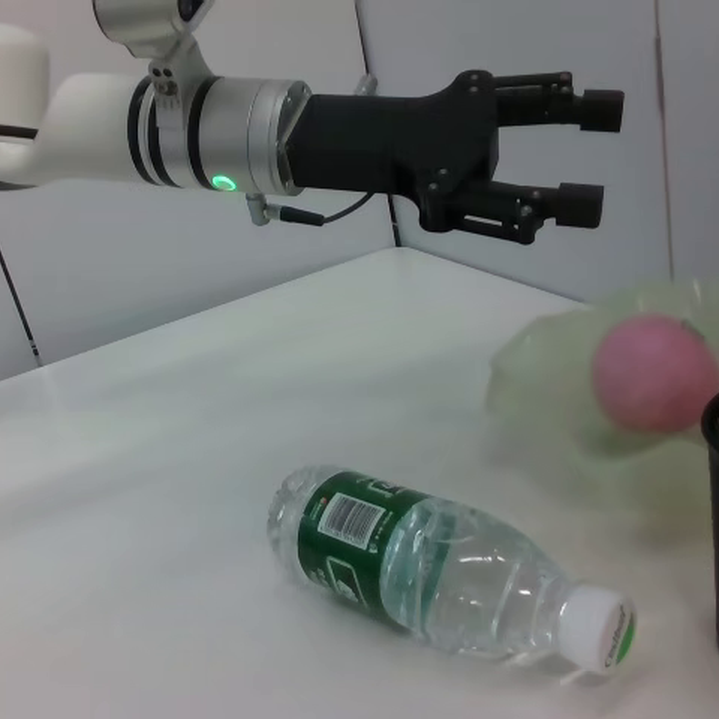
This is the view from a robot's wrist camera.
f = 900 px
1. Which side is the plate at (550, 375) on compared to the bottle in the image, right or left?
right
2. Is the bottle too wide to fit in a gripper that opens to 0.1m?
no
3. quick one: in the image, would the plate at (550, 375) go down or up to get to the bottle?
down
